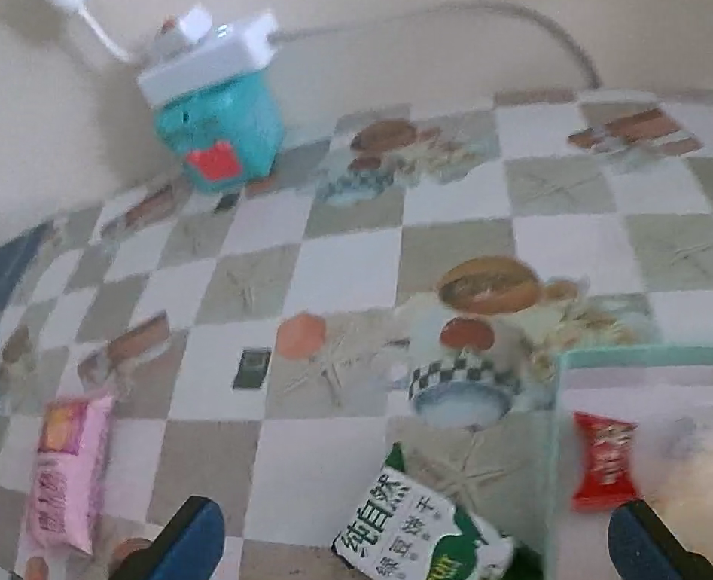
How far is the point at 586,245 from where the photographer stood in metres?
0.232

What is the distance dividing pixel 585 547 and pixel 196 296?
0.890 ft

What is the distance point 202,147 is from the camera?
1.114 ft

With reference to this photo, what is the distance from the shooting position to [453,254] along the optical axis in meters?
0.255

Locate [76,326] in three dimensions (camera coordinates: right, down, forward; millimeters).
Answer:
(-236, 21, 338)

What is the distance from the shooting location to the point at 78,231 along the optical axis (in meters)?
0.443

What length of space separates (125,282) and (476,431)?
11.79 inches

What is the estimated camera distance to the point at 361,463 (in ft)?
0.642

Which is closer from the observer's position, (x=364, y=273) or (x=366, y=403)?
(x=366, y=403)

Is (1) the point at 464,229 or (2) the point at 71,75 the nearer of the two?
(1) the point at 464,229

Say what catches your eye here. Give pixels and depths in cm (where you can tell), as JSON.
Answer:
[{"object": "small red packet", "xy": [604, 459], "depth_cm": 14.7}, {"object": "green biscuit packet", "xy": [443, 554], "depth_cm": 13.9}, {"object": "clear glass tray", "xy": [559, 437]}]

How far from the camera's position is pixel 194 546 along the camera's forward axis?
86 mm

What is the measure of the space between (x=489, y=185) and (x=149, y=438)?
259 millimetres

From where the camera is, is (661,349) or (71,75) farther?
(71,75)

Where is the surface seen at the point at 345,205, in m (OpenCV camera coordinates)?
(-0.008, -0.058, 0.312)

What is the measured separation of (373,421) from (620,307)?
0.135 metres

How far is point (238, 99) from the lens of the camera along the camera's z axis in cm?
32.0

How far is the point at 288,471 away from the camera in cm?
20.4
